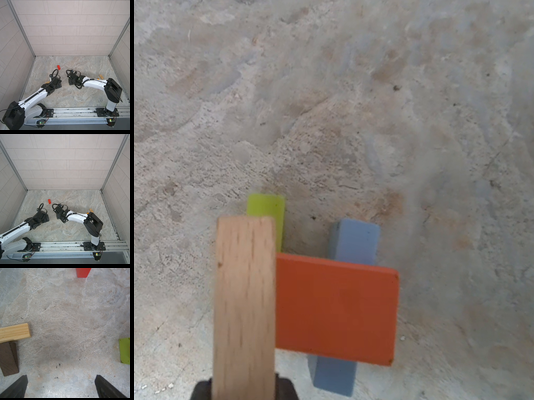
Give me the range from the camera to the light blue bar at 354,243.
A: 30 cm B: 63 cm C: 14 cm
Answer: C: 14 cm
Give me the range from the camera to the pale natural wood plank at 244,296.
A: 8 cm B: 15 cm
Answer: A: 8 cm
Give me the range from the camera to the flat orange block at 337,307.
A: 12 cm B: 6 cm
Answer: A: 12 cm
Give me the range from the camera to pixel 356,326.
A: 22 cm B: 12 cm
Answer: B: 12 cm
Give me the range from the camera to pixel 287,303.
A: 12 cm B: 7 cm
Answer: A: 12 cm
Give me the range from the camera to pixel 518,62.
A: 9 cm B: 19 cm
Answer: B: 19 cm
How far apart, point to point, are the light blue bar at 354,243 and the pale natural wood plank at 244,296?
A: 18 cm B: 7 cm C: 11 cm
Answer: B: 7 cm
